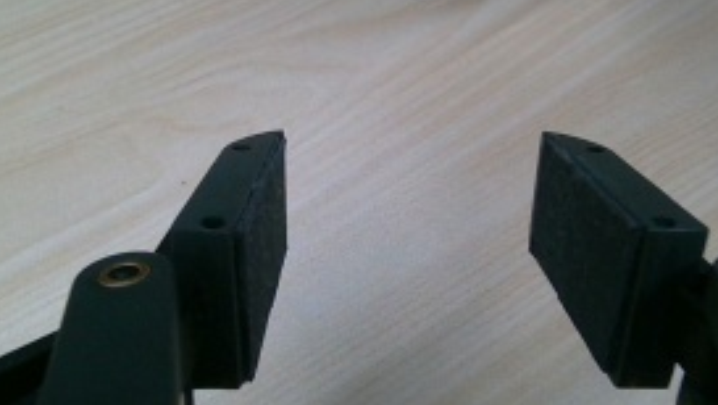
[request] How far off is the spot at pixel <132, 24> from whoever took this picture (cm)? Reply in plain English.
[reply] Looking through the camera, the spot at pixel <132, 24> is about 20.1 centimetres away.
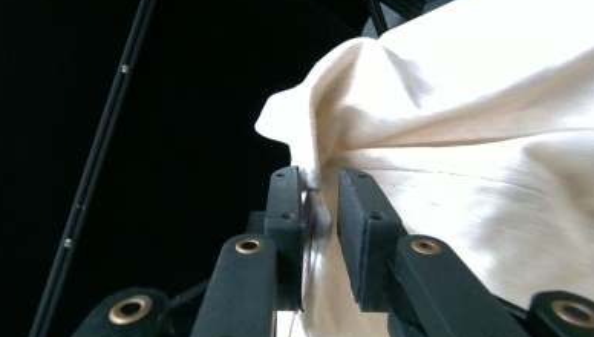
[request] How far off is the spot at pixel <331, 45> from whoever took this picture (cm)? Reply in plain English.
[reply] Looking through the camera, the spot at pixel <331, 45> is about 144.7 centimetres away.
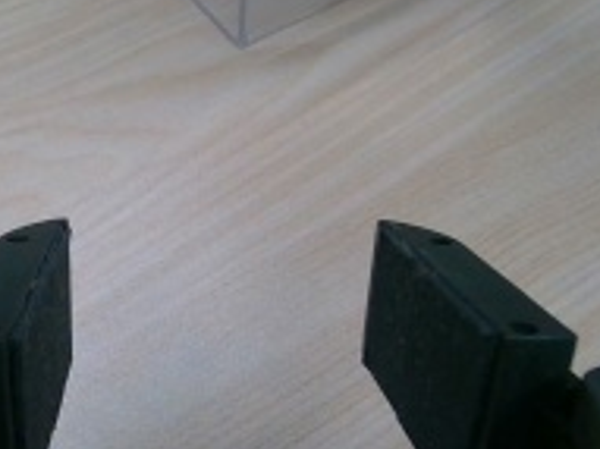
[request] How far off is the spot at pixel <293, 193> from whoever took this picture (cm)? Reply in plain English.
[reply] Looking through the camera, the spot at pixel <293, 193> is about 17.8 centimetres away.
